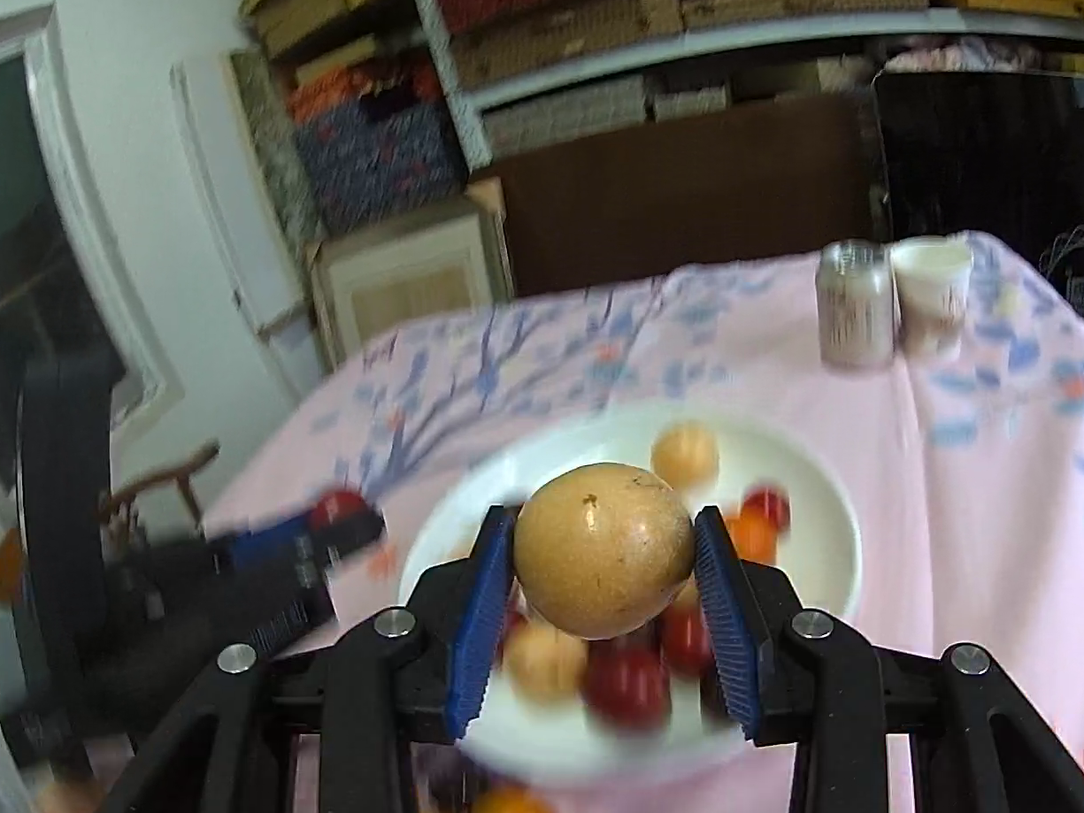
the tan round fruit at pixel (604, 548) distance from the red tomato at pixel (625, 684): 13.9 centimetres
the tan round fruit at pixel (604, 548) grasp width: 3.8 centimetres
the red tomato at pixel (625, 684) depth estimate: 20.2 centimetres
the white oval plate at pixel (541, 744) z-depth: 21.1 centimetres
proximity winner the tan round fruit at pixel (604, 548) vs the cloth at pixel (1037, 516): The tan round fruit
